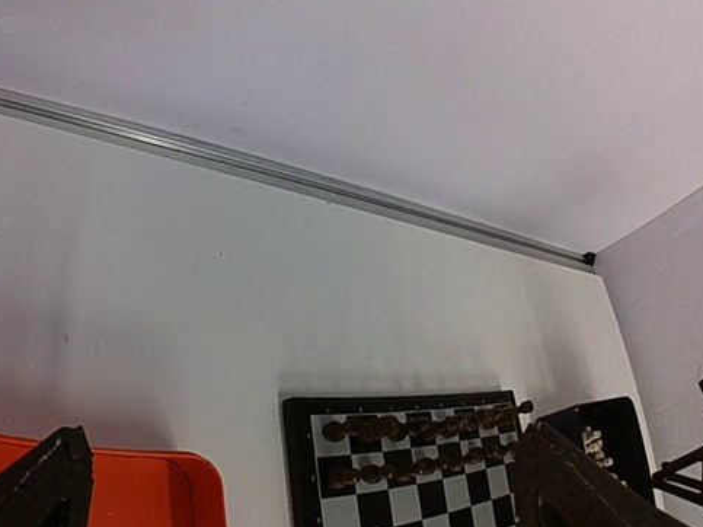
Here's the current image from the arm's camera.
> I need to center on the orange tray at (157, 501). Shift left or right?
Easy: left.
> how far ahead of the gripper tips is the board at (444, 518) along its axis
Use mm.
That'd be 145 mm.
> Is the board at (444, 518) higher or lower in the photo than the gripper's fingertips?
In the photo, the board at (444, 518) appears lower than the gripper's fingertips.
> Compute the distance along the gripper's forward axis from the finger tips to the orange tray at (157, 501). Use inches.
Approx. 3.9 in.
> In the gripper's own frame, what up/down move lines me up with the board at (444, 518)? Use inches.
It's 11.8 in down in the gripper's frame.
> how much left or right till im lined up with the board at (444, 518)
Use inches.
Something like 4.7 in to the right.
